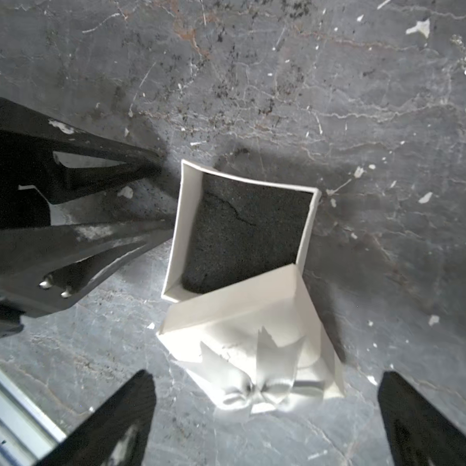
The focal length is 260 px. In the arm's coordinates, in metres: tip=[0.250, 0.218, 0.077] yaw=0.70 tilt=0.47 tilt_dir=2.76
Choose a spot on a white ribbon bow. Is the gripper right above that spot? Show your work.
White ribbon bow: pixel (293, 395)
Where the gripper would land: (294, 353)
Error right in the picture: about -0.001 m
Error up in the picture: about -0.023 m
Picture right, in the arm's axes = (cos(yaw), sin(yaw)) = (cos(0.70), sin(0.70)) = (0.765, 0.644)
Picture up, in the arm's axes = (-sin(yaw), cos(yaw)) = (-0.644, 0.765)
Move = error right * picture right + error up * picture up = -0.001 * (0.765, 0.644) + (-0.023) * (-0.644, 0.765) = (0.014, -0.018) m
New position = tip + move = (0.250, 0.218) + (0.014, -0.018) = (0.264, 0.200) m
Length of the move = sqrt(0.014^2 + (-0.018)^2) = 0.023 m
Lined up (within 0.02 m)? 0.023 >= 0.02, so no
